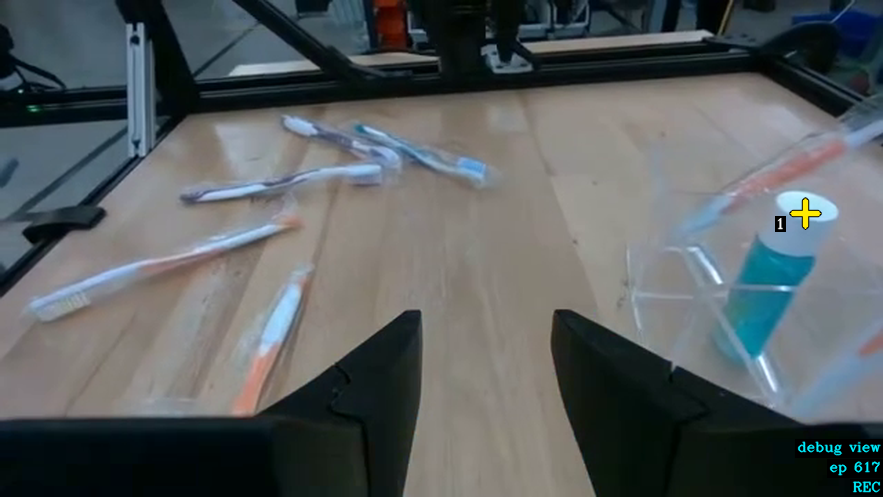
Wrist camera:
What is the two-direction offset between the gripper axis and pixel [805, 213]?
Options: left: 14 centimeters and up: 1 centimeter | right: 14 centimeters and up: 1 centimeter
right: 14 centimeters and up: 1 centimeter
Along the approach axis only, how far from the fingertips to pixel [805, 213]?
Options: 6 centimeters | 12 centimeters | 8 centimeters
8 centimeters
